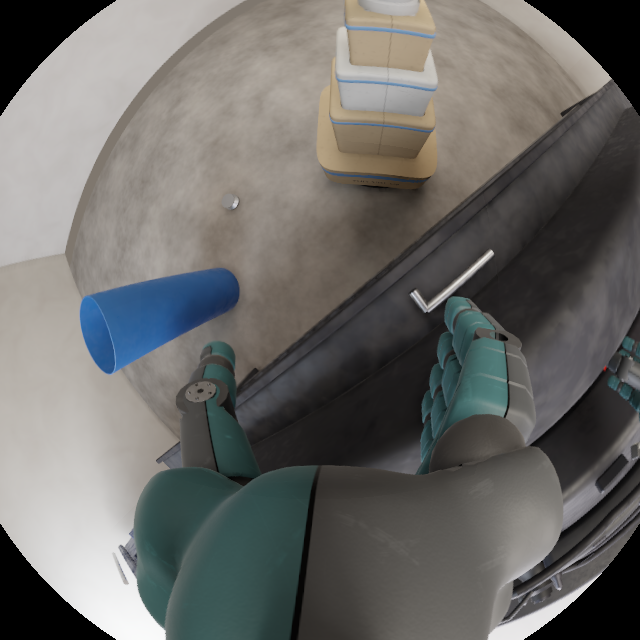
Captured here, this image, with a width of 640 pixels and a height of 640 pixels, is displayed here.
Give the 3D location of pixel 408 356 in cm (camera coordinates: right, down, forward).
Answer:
(12.6, 5.2, 30.5)

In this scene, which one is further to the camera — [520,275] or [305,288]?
[305,288]

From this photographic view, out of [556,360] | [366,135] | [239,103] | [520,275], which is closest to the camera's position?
[556,360]

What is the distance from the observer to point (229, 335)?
129.3 centimetres

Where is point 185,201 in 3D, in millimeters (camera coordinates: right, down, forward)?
(-824, -726, 1100)

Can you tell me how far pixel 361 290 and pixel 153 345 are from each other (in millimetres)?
788

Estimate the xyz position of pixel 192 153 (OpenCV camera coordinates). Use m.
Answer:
(-0.797, -1.041, 1.003)

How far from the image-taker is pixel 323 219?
1027 millimetres

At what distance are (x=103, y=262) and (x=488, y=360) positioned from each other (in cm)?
245.1

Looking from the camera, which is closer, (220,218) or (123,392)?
(220,218)

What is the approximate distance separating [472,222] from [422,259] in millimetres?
108

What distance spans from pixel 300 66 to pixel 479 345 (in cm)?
167.2

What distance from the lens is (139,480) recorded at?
1156 millimetres

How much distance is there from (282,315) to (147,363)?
4.496ft

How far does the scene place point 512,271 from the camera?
0.236 meters

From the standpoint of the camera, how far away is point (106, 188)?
1.154 m

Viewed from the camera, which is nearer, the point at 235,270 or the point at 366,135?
the point at 366,135

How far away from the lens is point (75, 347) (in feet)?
4.244

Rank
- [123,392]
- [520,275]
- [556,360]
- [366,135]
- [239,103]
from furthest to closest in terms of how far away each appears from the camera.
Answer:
1. [123,392]
2. [239,103]
3. [366,135]
4. [520,275]
5. [556,360]

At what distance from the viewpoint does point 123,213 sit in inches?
46.91

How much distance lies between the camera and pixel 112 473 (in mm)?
993

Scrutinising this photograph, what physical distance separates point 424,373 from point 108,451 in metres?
2.322

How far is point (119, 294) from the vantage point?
0.509 meters
